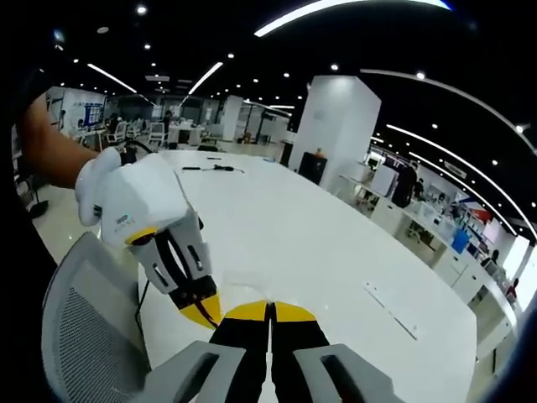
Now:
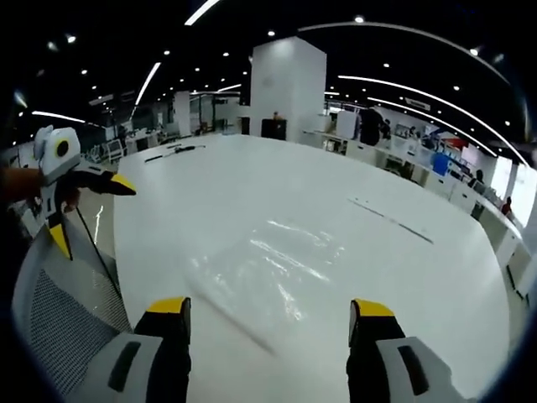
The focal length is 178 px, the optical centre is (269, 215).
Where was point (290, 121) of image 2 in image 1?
[330, 162]
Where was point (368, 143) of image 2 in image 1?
[399, 204]
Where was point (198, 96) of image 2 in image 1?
[249, 106]
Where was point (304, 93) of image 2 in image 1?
[351, 136]
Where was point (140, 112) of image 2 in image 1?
[191, 101]
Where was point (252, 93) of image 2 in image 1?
[302, 121]
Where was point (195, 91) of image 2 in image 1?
[248, 100]
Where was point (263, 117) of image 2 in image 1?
[306, 150]
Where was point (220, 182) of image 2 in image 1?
[248, 228]
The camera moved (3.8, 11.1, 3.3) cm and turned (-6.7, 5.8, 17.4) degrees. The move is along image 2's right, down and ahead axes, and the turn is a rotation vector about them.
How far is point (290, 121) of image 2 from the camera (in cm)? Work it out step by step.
In image 1: (330, 162)
Lens distortion: too large to triangulate
Depth ≈ 246.8 cm
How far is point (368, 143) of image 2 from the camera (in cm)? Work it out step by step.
In image 1: (399, 204)
Lens distortion: too large to triangulate
Depth ≈ 198.2 cm
